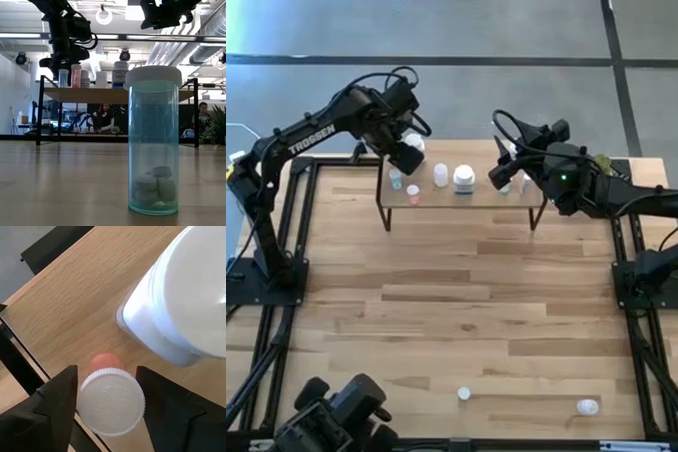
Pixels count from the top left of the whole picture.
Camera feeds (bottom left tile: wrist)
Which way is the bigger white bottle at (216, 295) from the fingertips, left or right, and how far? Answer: 22mm right
